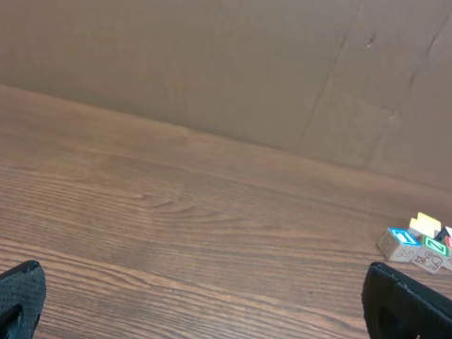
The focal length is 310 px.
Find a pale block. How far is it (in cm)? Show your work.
Location: (431, 255)
Opposite edges: (419, 249), (446, 262)
Apparent size = √((446 − 419)² + (262 − 249)²) = 30 px
Real size ≈ 3.5 cm
Depth = focal length × real size / apparent size = 310 × 3.5 / 30 = 36.2 cm
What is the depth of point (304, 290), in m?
0.318
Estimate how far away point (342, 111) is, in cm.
57.9
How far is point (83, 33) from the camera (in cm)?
57.0
